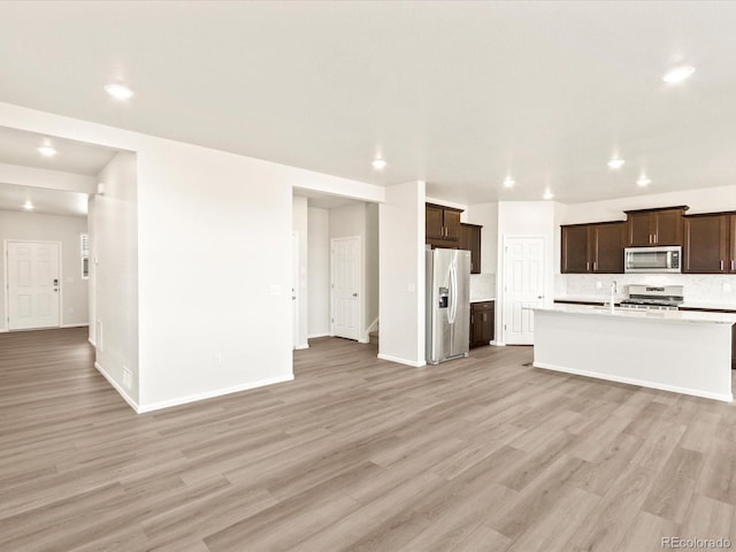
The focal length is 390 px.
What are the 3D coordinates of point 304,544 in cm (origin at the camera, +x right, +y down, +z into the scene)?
(-34, 143, 210)

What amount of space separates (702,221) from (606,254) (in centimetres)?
140

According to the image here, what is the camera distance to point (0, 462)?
2977mm

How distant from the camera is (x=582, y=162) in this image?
489 centimetres

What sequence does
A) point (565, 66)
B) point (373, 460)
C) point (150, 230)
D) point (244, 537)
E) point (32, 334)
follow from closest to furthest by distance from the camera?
point (244, 537), point (565, 66), point (373, 460), point (150, 230), point (32, 334)

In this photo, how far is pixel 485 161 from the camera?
482 cm

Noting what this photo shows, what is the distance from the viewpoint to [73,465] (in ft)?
9.66

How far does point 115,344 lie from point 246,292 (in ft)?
5.60

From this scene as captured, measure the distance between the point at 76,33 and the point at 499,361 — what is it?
20.1 feet

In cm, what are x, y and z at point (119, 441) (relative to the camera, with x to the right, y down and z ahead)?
(-211, 140, 334)

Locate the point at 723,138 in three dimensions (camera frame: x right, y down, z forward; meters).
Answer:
(3.57, -1.38, 3.96)

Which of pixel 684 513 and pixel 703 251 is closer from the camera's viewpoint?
pixel 684 513

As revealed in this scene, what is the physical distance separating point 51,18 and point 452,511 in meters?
3.58

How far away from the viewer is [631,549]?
207cm

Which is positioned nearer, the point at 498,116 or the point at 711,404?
the point at 498,116

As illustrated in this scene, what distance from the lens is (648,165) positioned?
496 cm

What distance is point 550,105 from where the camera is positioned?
3.18 metres

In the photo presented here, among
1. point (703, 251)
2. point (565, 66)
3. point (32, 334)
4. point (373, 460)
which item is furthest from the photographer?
point (32, 334)

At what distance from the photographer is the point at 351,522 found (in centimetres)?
229

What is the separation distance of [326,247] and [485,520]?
22.7ft

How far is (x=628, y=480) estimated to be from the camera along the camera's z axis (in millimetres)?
2740

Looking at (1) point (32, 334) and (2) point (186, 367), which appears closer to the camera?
(2) point (186, 367)

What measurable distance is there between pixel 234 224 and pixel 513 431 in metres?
3.64
